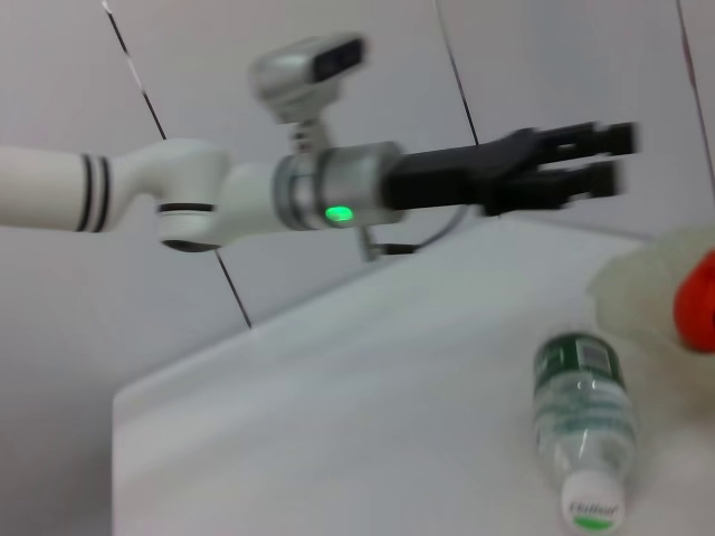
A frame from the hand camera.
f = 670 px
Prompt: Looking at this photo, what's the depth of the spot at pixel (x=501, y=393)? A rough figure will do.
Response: 54 centimeters

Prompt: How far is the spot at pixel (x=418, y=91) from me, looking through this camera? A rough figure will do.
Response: 93 centimeters

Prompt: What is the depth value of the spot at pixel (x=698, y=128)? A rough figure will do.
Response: 61 centimeters

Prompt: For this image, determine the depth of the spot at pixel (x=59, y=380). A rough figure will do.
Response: 86 centimeters

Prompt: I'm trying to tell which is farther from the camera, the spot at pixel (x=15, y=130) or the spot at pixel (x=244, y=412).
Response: the spot at pixel (x=15, y=130)

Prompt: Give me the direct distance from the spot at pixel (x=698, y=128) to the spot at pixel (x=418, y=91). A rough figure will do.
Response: 41 centimeters

